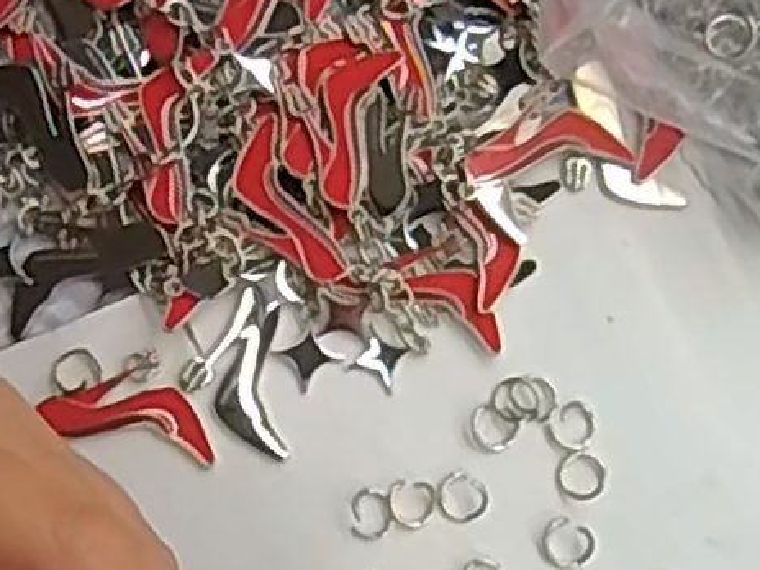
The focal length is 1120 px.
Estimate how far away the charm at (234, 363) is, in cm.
29.4
